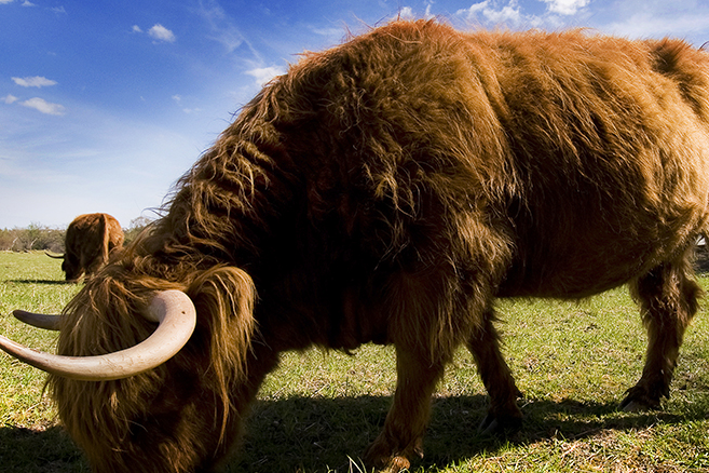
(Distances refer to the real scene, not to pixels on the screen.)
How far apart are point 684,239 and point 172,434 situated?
10.8 ft

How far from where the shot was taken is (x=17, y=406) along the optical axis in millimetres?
3654

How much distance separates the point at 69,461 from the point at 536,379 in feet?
11.5

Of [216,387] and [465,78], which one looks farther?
[465,78]

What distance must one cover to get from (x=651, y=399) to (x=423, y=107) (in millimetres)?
2781

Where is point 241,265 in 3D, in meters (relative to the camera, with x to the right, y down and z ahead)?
(-0.52, 0.13, 2.52)

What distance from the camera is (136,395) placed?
2189mm

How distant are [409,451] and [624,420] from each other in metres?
1.66

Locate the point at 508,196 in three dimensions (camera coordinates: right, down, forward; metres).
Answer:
(0.81, -0.21, 2.79)

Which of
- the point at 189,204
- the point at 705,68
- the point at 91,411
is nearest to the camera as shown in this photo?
the point at 91,411

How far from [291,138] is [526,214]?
4.24 feet

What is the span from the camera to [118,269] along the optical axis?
2.48 m

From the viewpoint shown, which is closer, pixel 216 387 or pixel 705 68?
pixel 216 387

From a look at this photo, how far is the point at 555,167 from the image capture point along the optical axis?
9.44ft

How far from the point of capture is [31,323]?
2685 millimetres

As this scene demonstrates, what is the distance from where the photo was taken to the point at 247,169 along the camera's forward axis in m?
2.56

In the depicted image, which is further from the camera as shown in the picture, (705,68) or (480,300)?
(705,68)

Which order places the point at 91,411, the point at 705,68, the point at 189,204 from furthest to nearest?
the point at 705,68 → the point at 189,204 → the point at 91,411

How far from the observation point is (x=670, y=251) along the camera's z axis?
339cm

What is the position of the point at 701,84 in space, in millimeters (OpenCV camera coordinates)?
(2320, -1012, 3506)

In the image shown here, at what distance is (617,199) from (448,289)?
46.5 inches

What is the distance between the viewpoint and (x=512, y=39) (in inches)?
128

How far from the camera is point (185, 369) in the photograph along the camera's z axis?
232 cm
